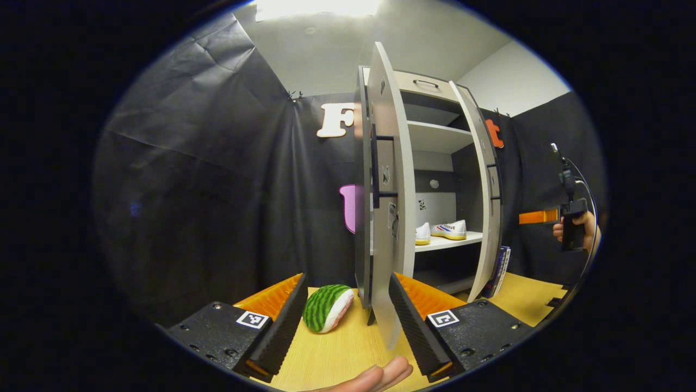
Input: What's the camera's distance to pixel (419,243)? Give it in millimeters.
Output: 468 millimeters
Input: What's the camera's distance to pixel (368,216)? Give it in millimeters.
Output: 425 millimeters
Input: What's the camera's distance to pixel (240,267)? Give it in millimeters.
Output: 453 millimeters
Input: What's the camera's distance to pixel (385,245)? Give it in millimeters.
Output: 297 millimeters
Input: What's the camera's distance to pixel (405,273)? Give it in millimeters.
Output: 192 millimeters
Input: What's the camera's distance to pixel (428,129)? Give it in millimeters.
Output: 542 millimeters
